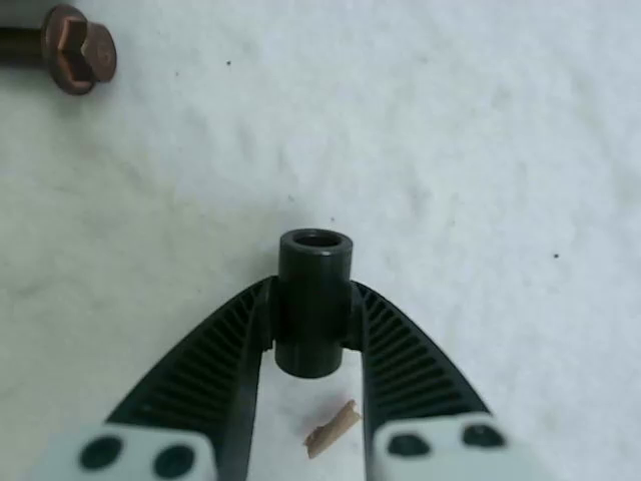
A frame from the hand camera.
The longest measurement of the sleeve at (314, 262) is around 4.0 centimeters.
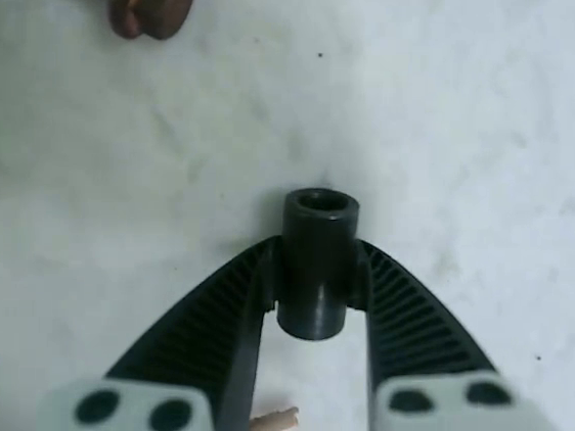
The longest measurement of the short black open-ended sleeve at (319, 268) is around 3.8 centimeters.
